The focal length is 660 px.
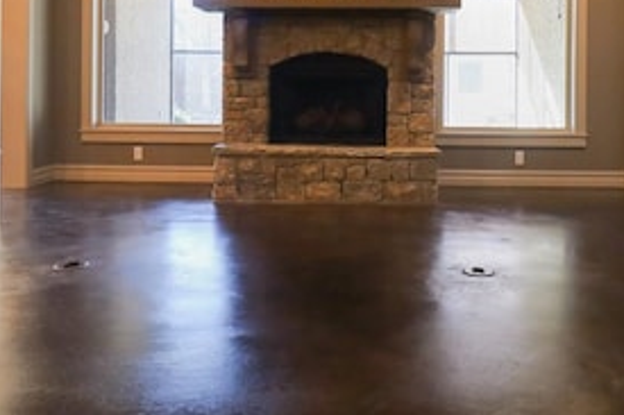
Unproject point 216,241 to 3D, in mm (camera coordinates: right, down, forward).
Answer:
(-550, 178, 3998)

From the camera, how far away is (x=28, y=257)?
12.0 ft

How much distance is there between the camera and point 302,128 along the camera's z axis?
19.1 ft

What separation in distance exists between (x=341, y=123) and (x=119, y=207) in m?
1.99

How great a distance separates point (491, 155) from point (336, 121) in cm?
155

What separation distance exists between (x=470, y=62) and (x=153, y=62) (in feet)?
10.6

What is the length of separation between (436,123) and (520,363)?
13.5 ft

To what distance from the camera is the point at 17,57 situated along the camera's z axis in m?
5.96

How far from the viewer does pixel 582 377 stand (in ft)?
6.86

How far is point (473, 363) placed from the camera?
2209 mm

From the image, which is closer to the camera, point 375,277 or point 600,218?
point 375,277

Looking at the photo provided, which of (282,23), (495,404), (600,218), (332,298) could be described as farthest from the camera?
(282,23)

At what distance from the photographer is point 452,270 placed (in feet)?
10.8

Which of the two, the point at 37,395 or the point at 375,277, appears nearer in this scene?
the point at 37,395

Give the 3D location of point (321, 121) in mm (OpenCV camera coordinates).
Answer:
(91, -784, 5816)

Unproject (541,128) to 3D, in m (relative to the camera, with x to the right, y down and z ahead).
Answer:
(2.21, -0.77, 6.15)

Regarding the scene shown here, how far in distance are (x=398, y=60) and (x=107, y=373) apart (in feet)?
12.8

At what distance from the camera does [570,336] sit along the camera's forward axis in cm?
242

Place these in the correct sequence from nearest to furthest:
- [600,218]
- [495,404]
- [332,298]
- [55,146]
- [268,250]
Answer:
[495,404]
[332,298]
[268,250]
[600,218]
[55,146]

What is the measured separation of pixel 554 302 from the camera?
279 cm

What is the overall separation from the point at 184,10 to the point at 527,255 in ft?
15.0

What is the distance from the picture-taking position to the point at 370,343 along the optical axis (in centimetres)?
239

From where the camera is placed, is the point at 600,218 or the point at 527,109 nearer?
the point at 600,218
